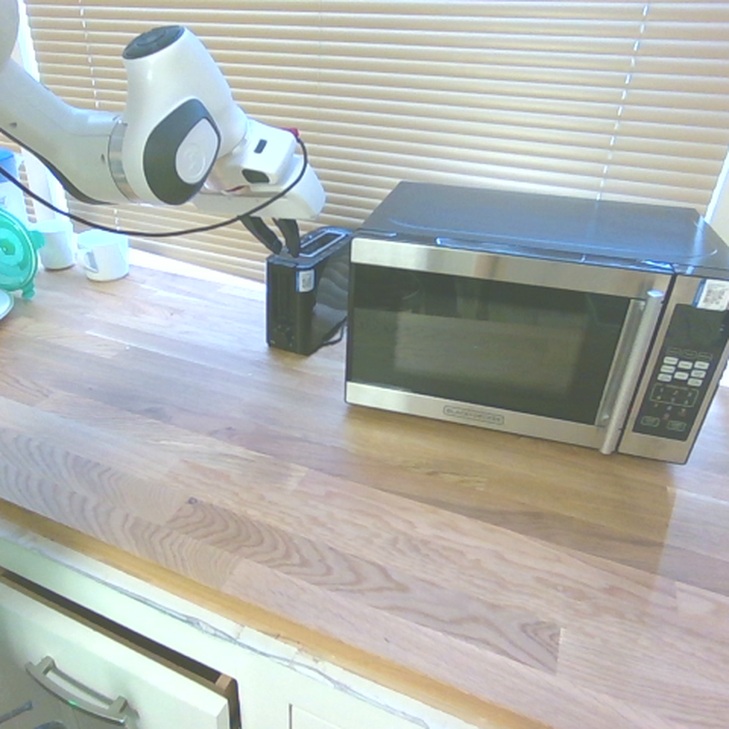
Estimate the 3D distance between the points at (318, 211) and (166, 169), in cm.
21.1
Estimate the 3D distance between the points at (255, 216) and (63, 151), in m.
0.269
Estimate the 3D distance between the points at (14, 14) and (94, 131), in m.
0.173
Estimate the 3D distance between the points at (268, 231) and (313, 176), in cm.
15.4
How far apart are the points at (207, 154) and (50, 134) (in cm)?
15.7
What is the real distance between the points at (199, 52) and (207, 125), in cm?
7.0
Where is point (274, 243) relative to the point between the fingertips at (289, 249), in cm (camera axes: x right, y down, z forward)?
-2.2, -0.7, -0.7
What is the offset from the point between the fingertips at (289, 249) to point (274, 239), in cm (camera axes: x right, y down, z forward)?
-2.2, -1.4, -0.9
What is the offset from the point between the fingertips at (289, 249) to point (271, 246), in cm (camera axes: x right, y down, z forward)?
-2.6, -0.2, -1.2
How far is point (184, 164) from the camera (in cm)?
59.6
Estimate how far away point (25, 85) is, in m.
0.563
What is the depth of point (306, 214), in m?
0.744
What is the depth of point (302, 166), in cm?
70.4
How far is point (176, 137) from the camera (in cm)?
58.0
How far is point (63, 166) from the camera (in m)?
0.629
